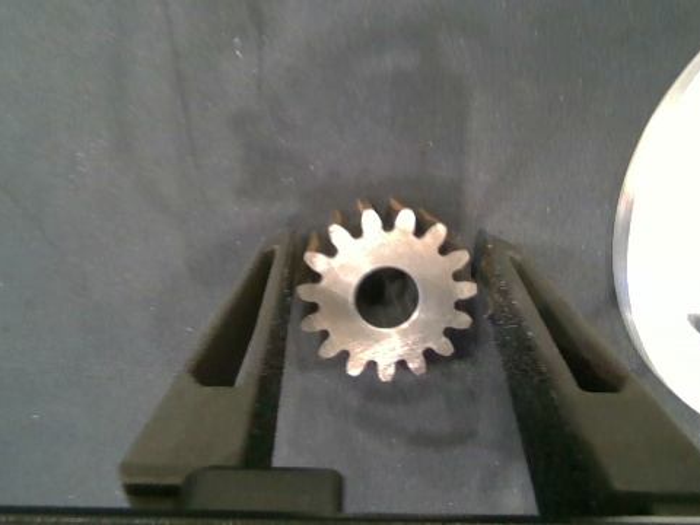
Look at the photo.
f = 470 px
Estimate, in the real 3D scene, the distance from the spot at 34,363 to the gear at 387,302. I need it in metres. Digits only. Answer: 0.107
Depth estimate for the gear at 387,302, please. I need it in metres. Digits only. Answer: 0.126
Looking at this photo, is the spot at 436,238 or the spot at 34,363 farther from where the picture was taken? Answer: spot at 34,363
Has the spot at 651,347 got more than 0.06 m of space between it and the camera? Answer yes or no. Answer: Yes.
